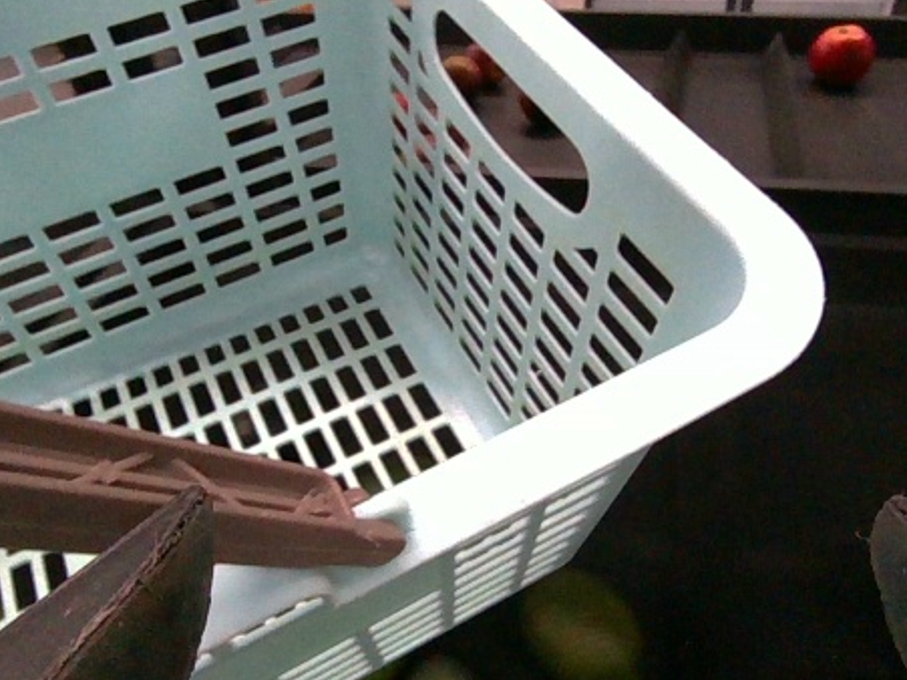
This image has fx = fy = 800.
Where does the point seen at (x=77, y=483) sit laterally compared with the fingertips in inches?
2.4 to the left
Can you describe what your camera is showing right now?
A pale blue-green plastic basket with slotted sides fills much of the view, and it looks empty. A brown ridged bar reaches in from the left over its rim, and dark pointed gripper tips show at the lower edges. Behind the basket, a red apple-like fruit and a few other round reddish items rest on a dark surface.
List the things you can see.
Plastic basket, brown ridged bar, gripper tips, red round fruit, blurry greenish object
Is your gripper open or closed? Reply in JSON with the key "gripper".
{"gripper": "open"}
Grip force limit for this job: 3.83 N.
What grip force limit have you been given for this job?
The grip force limit for this job is 3.83 N.
